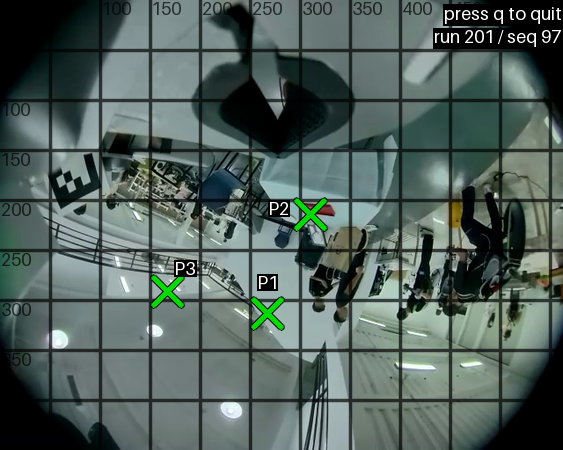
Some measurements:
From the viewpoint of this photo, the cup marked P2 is 0.73 m away.
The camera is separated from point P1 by 3.40 m.
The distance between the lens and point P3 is 3.30 m.
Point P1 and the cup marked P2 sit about 3.80 m from each other.
